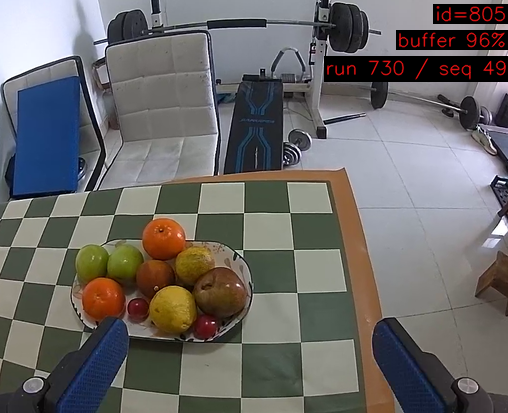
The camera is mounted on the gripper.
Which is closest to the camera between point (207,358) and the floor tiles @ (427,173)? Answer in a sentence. The nearer to the camera, of point (207,358) and the floor tiles @ (427,173), is point (207,358).
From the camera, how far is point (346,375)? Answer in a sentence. Point (346,375) lies at roughly 34.4 centimetres from the camera.
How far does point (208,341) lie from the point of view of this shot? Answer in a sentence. Point (208,341) sits 35.3 centimetres from the camera.
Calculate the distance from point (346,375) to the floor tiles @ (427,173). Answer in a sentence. The straight-line distance between point (346,375) and the floor tiles @ (427,173) is 169.2 centimetres.
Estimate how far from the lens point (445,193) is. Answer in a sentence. In this image, the depth of point (445,193) is roughly 157.8 centimetres.
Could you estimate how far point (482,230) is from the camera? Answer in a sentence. The z-distance from the camera to point (482,230) is 139.8 centimetres.
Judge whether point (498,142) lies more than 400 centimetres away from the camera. nope
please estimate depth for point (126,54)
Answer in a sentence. From the lens, point (126,54) is about 94.2 centimetres away.
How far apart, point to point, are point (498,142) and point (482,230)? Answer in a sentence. A straight line from point (498,142) to point (482,230) would be 105.9 centimetres long.
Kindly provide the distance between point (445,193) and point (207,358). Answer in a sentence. Point (445,193) and point (207,358) are 173.2 centimetres apart.
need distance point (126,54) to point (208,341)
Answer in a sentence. Point (126,54) and point (208,341) sit about 101.2 centimetres from each other.
